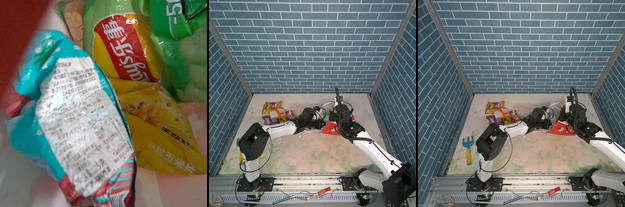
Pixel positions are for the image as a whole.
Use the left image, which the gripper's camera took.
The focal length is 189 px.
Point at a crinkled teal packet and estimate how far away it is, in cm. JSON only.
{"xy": [75, 117], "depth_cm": 8.8}
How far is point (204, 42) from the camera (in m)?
0.14
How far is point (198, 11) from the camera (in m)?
0.14
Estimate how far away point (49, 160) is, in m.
0.08
